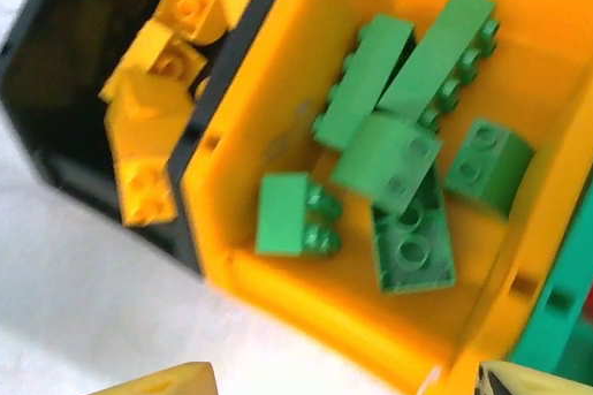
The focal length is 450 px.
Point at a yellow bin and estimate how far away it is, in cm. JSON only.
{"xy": [582, 1], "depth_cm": 17.3}
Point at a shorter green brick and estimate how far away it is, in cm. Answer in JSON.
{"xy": [493, 159], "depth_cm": 18.1}
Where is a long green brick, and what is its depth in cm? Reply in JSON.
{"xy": [424, 92], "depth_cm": 18.9}
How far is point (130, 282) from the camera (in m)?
0.26
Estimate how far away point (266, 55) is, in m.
0.16
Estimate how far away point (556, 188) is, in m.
0.13
